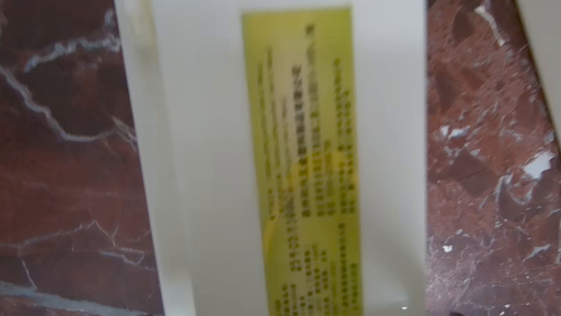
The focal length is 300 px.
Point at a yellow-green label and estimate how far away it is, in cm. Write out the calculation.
Location: (297, 43)
Edges: (260, 223), (359, 218)
Size in the image = √((359 - 260)² + (223 - 218)²) = 99 px
Physical size ≈ 2.9 cm
Depth = focal length · physical size / size in the image = 300 · 2.9 / 99 = 8.8 cm
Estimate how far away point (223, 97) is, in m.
0.081
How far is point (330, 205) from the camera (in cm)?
8.8
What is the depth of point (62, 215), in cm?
16.7
